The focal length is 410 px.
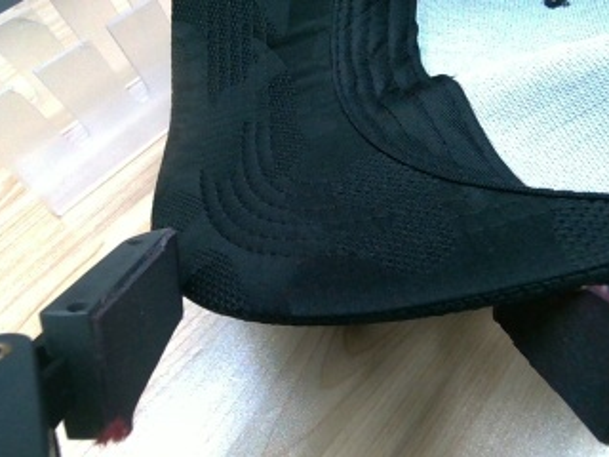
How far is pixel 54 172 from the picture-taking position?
0.20 m

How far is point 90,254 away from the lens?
0.20 meters

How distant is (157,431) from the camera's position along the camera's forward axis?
0.15 m

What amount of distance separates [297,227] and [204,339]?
0.09m

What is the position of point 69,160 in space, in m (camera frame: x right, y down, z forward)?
(-0.119, -0.034, 0.206)

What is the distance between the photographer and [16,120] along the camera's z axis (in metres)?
0.18

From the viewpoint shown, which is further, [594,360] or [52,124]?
[52,124]

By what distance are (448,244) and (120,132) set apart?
0.20 meters

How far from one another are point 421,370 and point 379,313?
0.254 feet

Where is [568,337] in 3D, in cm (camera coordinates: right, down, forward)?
(4.8, 2.0, 7.5)

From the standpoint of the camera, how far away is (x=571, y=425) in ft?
0.42

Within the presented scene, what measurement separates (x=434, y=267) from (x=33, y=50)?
250 mm

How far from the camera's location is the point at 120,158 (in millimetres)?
230

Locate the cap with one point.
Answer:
(351, 191)

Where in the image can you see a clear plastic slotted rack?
(58, 103)

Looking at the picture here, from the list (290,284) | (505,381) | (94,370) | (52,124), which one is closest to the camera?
(94,370)

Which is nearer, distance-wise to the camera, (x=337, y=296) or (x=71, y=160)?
(x=337, y=296)

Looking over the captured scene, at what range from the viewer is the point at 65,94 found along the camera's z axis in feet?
0.62

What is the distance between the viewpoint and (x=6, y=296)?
193 mm
